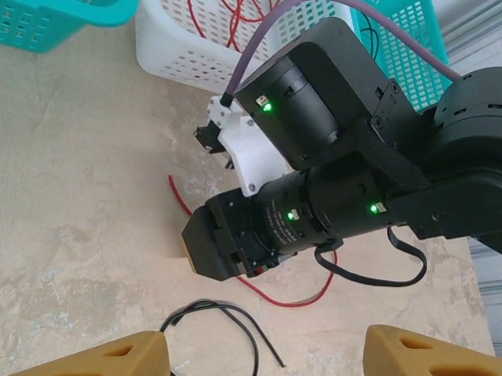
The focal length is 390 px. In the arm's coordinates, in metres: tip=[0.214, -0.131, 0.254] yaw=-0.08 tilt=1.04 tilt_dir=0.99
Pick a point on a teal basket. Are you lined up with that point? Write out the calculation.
Teal basket: at (31, 23)
Going straight down, the gripper lands at: (41, 355)
Offset right in the picture: about -0.063 m
Offset up in the picture: about 0.214 m
Picture right, in the arm's axes = (cos(yaw), sin(yaw)) = (cos(-0.08), sin(-0.08)) = (0.997, -0.080)
Picture up, in the arm's axes = (-sin(yaw), cos(yaw)) = (0.080, 0.997)
Move = offset right * picture right + offset up * picture up = -0.063 * (0.997, -0.080) + 0.214 * (0.080, 0.997) = (-0.046, 0.218) m
Target = tip + move = (0.214, -0.131) + (-0.046, 0.218) = (0.168, 0.087) m
Length of the move = sqrt((-0.046)^2 + 0.218^2) = 0.223 m
Lined up (within 0.02 m)? 0.223 >= 0.02, so no
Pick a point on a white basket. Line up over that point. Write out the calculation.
White basket: at (174, 51)
Going straight down, the gripper lands at: (41, 355)
Offset right in the picture: about 0.035 m
Offset up in the picture: about 0.235 m
Picture right, in the arm's axes = (cos(yaw), sin(yaw)) = (cos(-0.08), sin(-0.08)) = (0.997, -0.080)
Picture up, in the arm's axes = (-sin(yaw), cos(yaw)) = (0.080, 0.997)
Move = offset right * picture right + offset up * picture up = 0.035 * (0.997, -0.080) + 0.235 * (0.080, 0.997) = (0.054, 0.231) m
Target = tip + move = (0.214, -0.131) + (0.054, 0.231) = (0.268, 0.100) m
Length of the move = sqrt(0.054^2 + 0.231^2) = 0.237 m
Already lined up (within 0.02 m)? 0.237 >= 0.02, so no
